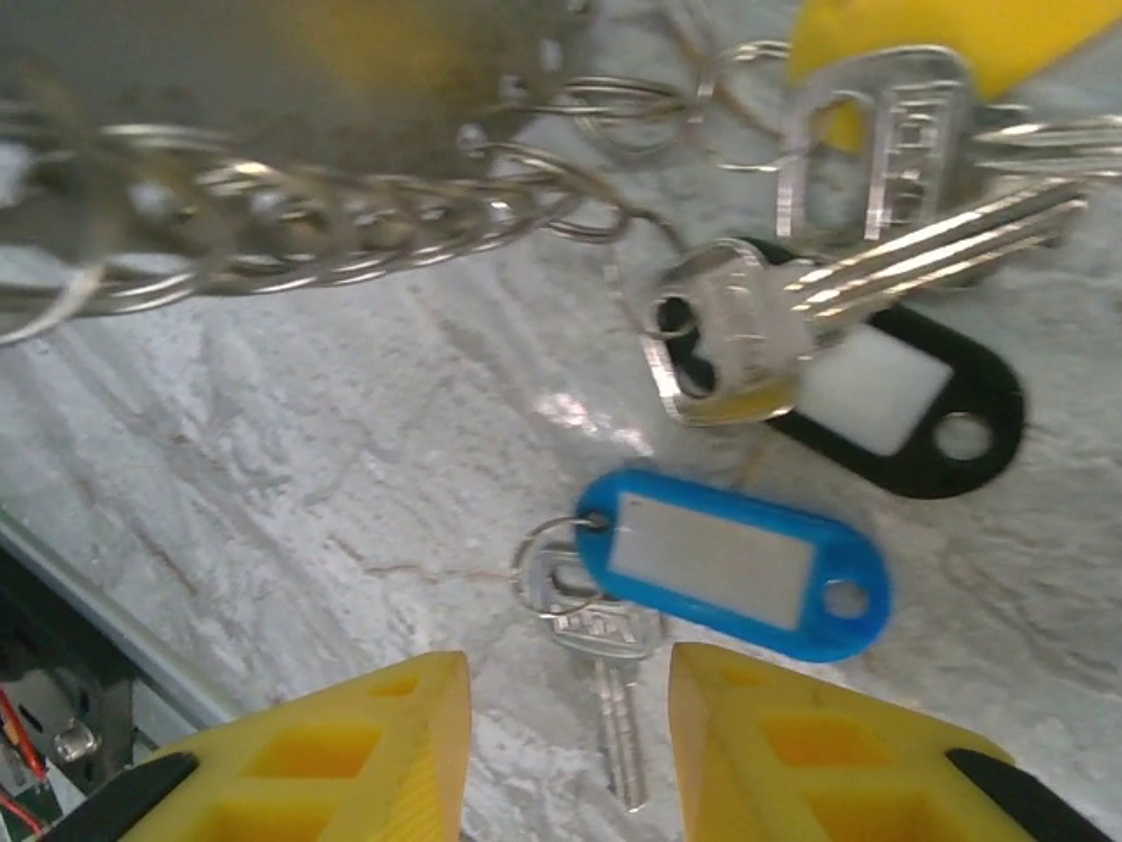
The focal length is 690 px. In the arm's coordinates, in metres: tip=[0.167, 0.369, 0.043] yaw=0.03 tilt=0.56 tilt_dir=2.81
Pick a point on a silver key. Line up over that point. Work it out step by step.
Silver key: pixel (609, 635)
Spot straight below the gripper: (638, 609)
Offset right in the picture ≈ -0.007 m
Offset up in the picture ≈ -0.009 m
Picture right, in the arm's axes = (cos(yaw), sin(yaw)) = (cos(0.03), sin(0.03)) = (1.000, 0.030)
Picture up, in the arm's axes = (-sin(yaw), cos(yaw)) = (-0.030, 1.000)
Move = offset right × picture right + offset up × picture up = -0.007 × (1.000, 0.030) + (-0.009) × (-0.030, 1.000) = (-0.007, -0.009) m
Goal = tip + move = (0.167, 0.369) + (-0.007, -0.009) = (0.160, 0.360) m
Distance to move = √((-0.007)² + (-0.009)²) = 0.011 m
Lined up before moving (within 0.02 m)? 0.011 < 0.02, so yes
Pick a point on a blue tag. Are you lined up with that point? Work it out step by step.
Blue tag: pixel (789, 579)
Spot straight below the gripper: (638, 609)
Offset right in the picture ≈ 0.023 m
Offset up in the picture ≈ 0.010 m
Picture right, in the arm's axes = (cos(yaw), sin(yaw)) = (cos(0.03), sin(0.03)) = (1.000, 0.030)
Picture up, in the arm's axes = (-sin(yaw), cos(yaw)) = (-0.030, 1.000)
Move = offset right × picture right + offset up × picture up = 0.023 × (1.000, 0.030) + 0.010 × (-0.030, 1.000) = (0.023, 0.011) m
Goal = tip + move = (0.167, 0.369) + (0.023, 0.011) = (0.190, 0.380) m
Distance to move = √(0.023² + 0.011²) = 0.025 m
Lined up (within 0.02 m)? 0.025 ≥ 0.02, so no
